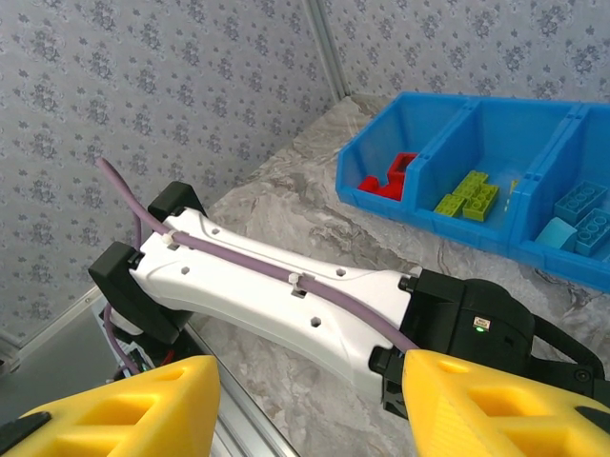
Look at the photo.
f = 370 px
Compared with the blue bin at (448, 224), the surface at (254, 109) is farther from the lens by 41.9 centimetres.
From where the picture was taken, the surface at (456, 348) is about 17.9 centimetres away.
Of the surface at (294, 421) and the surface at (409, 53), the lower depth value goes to the surface at (294, 421).
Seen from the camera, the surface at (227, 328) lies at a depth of 60.9 centimetres.
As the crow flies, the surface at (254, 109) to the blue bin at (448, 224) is 61.1 centimetres.
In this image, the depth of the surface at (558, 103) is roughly 53.5 centimetres.
